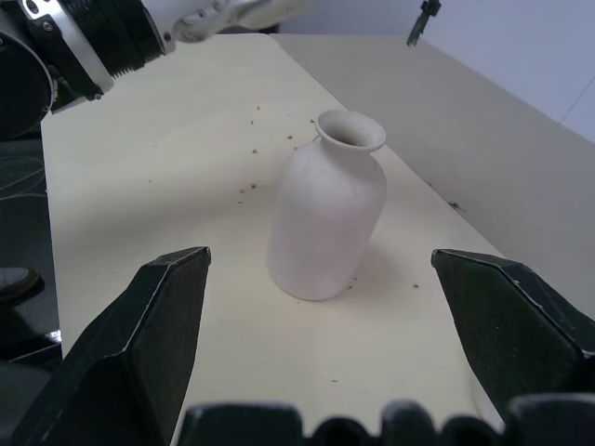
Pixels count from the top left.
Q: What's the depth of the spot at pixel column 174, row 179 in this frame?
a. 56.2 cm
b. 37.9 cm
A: b
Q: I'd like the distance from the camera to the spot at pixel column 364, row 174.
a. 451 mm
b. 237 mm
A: b
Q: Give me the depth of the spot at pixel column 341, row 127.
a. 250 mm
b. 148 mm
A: a
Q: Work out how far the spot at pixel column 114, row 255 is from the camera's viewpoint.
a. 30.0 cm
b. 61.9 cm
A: a
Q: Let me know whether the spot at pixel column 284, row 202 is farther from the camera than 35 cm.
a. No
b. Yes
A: a
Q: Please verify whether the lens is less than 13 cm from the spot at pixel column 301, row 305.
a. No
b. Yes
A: a
